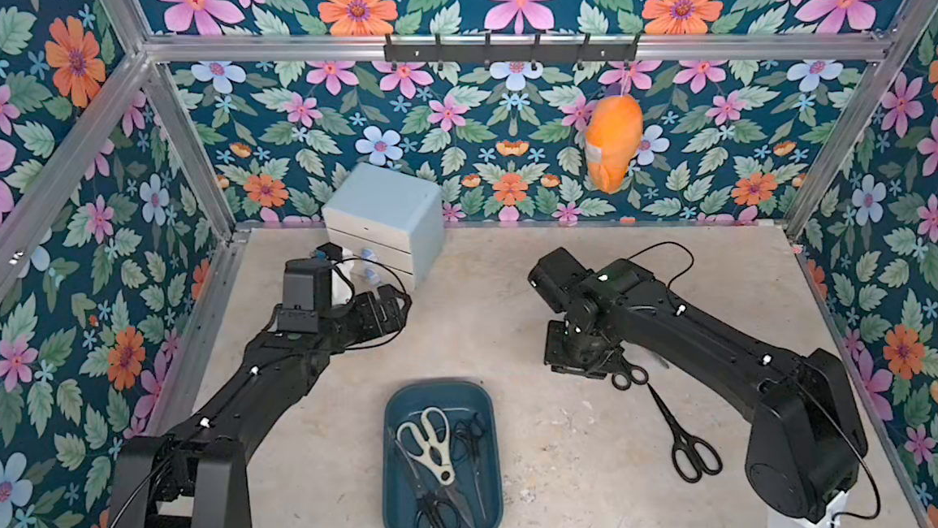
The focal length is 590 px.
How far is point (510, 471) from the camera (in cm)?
90.7
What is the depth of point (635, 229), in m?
1.24
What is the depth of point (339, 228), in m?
1.07
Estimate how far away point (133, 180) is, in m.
0.97
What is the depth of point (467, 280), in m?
1.14
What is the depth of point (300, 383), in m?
0.64
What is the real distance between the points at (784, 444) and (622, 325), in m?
0.19
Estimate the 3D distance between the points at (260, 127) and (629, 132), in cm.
65.8
